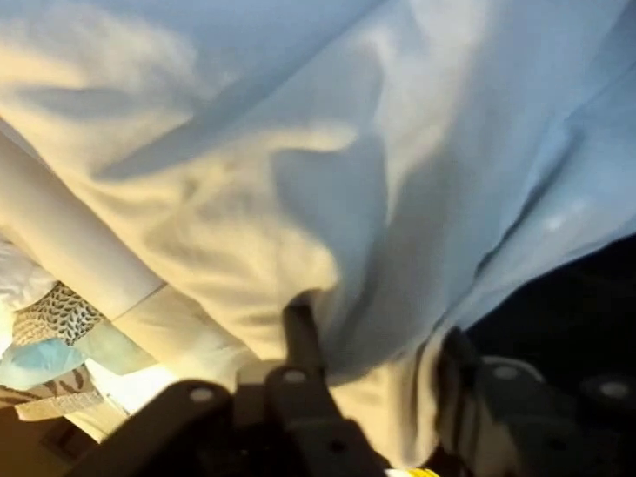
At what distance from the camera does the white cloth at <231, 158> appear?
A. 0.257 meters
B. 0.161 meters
B. 0.161 meters

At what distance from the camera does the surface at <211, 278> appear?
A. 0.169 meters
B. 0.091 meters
A. 0.169 meters

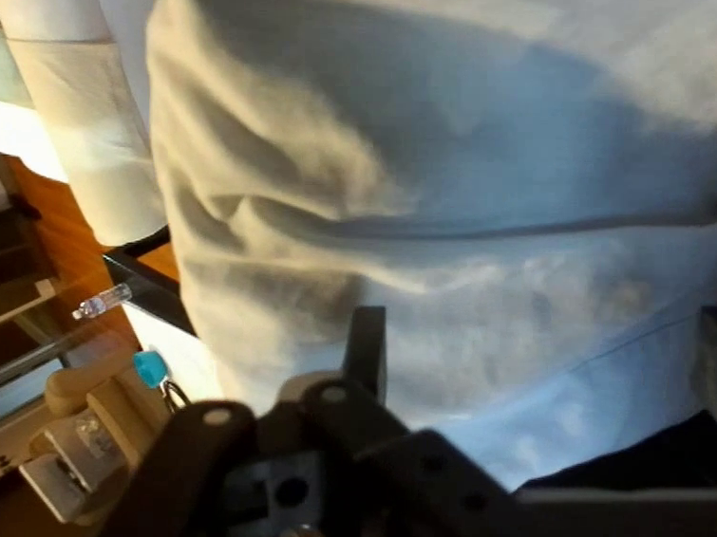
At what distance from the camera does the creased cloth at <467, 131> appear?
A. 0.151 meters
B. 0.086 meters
A. 0.151 meters

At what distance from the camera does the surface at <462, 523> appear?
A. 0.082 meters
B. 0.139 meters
A. 0.082 meters

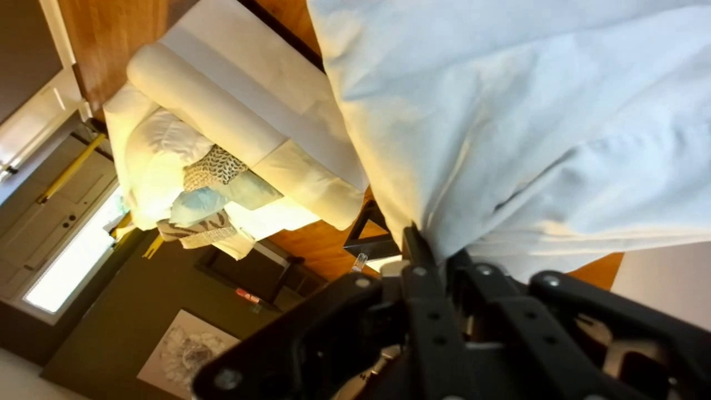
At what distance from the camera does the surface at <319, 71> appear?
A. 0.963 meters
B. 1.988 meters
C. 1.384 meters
B. 1.988 meters

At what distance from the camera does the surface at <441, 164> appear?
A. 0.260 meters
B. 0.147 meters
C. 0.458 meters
B. 0.147 meters

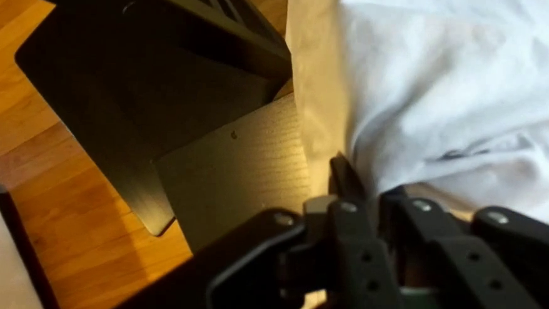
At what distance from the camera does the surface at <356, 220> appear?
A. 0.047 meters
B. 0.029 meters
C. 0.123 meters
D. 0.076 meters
C. 0.123 meters

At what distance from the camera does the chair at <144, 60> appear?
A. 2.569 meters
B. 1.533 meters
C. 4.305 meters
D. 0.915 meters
D. 0.915 meters

